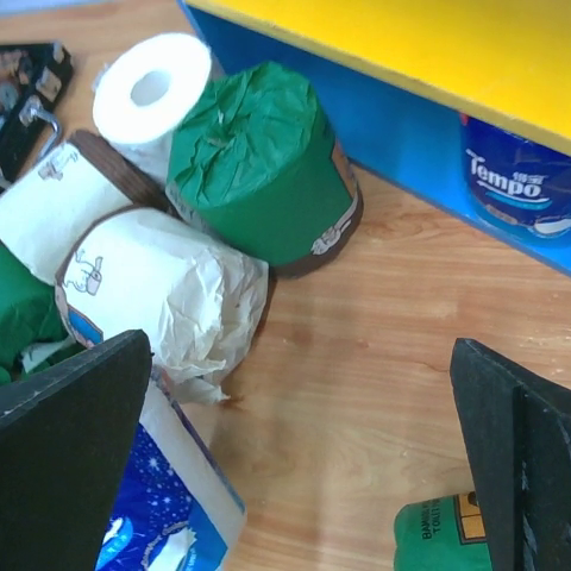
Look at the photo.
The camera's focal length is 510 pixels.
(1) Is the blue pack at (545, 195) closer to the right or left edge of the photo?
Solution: Right
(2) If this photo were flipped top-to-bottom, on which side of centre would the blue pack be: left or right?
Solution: Right
